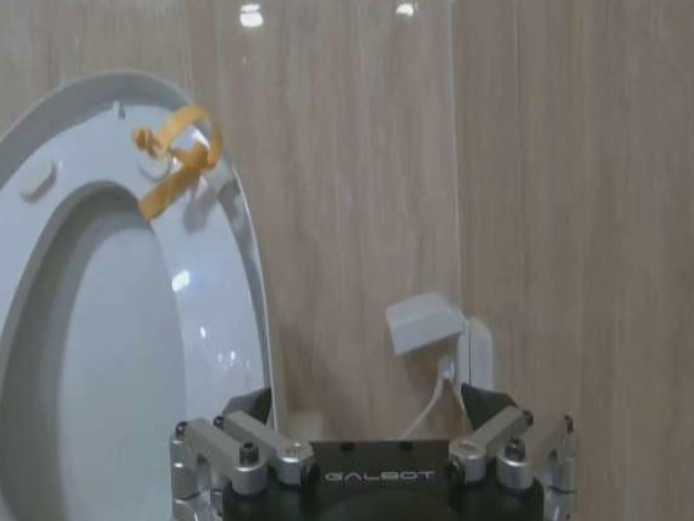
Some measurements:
range the spot at pixel (93,453) to the beige tiled wall seen at (594,162): 56.5 cm
the beige tiled wall seen at (594,162) camera depth: 34.2 cm
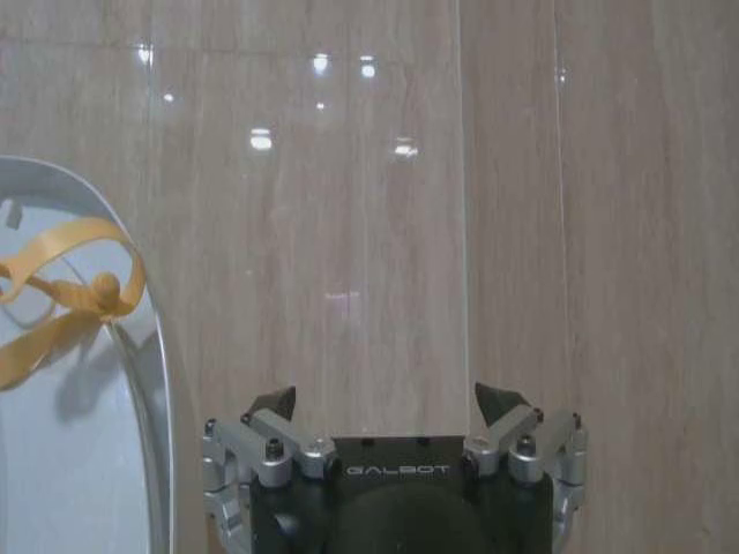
range the spot at pixel (73,68) to the clip seen at (69,294): 56.8 cm
the clip seen at (69,294) camera depth: 23.7 cm
